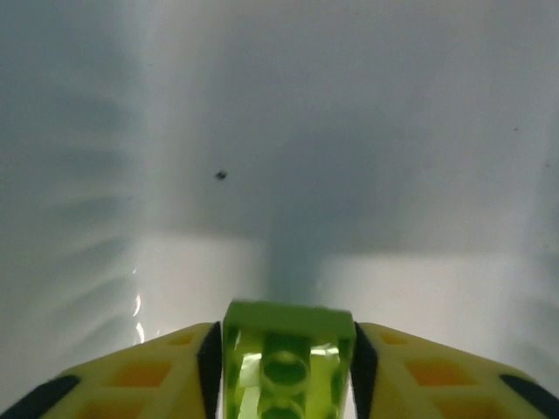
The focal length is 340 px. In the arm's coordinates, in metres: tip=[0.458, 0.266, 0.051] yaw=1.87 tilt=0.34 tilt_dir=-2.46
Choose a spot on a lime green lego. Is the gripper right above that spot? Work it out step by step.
Lime green lego: pixel (288, 353)
Spot straight below the gripper: (285, 339)
Error right in the image ≈ 0.002 m
Error up in the image ≈ 0.003 m
Image right, in the arm's axes = (cos(yaw), sin(yaw)) = (cos(1.87), sin(1.87)) = (-0.295, 0.956)
Image up, in the arm's axes = (-sin(yaw), cos(yaw)) = (-0.956, -0.295)
Move = error right · image right + error up · image up = 0.002 · (-0.295, 0.956) + 0.003 · (-0.956, -0.295) = (-0.003, 0.001) m
Goal = tip + move = (0.458, 0.266) + (-0.003, 0.001) = (0.455, 0.267) m
Distance to move = √((-0.003)² + 0.001²) = 0.003 m
Lined up (within 0.02 m)? 0.003 < 0.02, so yes
